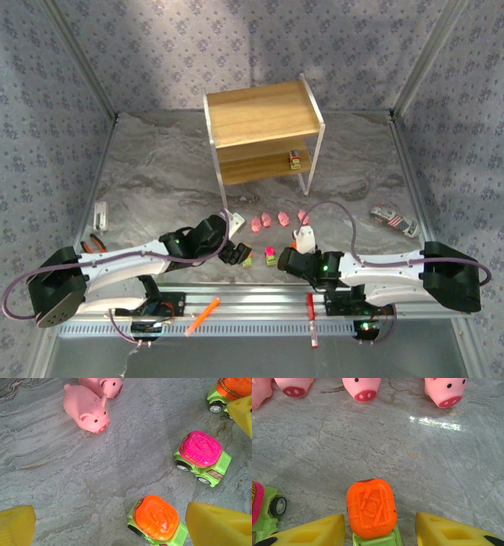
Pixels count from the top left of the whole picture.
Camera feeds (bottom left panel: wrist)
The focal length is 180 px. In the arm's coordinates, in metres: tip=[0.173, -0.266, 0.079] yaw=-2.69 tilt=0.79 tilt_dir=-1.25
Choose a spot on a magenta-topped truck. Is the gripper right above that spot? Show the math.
Magenta-topped truck: at (201, 456)
Where the gripper would land: (99, 511)
Error right in the image ≈ 0.079 m
Error up in the image ≈ 0.042 m
Image right, in the arm's axes = (cos(yaw), sin(yaw)) = (cos(-2.69), sin(-2.69)) = (-0.900, -0.436)
Image up, in the arm's axes = (-sin(yaw), cos(yaw)) = (0.436, -0.900)
Move = error right * image right + error up * image up = 0.079 * (-0.900, -0.436) + 0.042 * (0.436, -0.900) = (-0.053, -0.072) m
New position = tip + move = (0.173, -0.266) + (-0.053, -0.072) = (0.120, -0.338) m
Distance to move = sqrt((-0.053)^2 + (-0.072)^2) = 0.089 m
Lined up (within 0.02 m)? 0.089 >= 0.02, so no
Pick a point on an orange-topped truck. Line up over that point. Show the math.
Orange-topped truck: at (158, 523)
Where the gripper would land: (99, 511)
Error right in the image ≈ 0.038 m
Error up in the image ≈ -0.007 m
Image right, in the arm's axes = (cos(yaw), sin(yaw)) = (cos(-2.69), sin(-2.69)) = (-0.900, -0.436)
Image up, in the arm's axes = (-sin(yaw), cos(yaw)) = (0.436, -0.900)
Move = error right * image right + error up * image up = 0.038 * (-0.900, -0.436) + (-0.007) * (0.436, -0.900) = (-0.037, -0.010) m
New position = tip + move = (0.173, -0.266) + (-0.037, -0.010) = (0.136, -0.276) m
Distance to move = sqrt((-0.037)^2 + (-0.010)^2) = 0.038 m
Already lined up (within 0.02 m)? 0.038 >= 0.02, so no
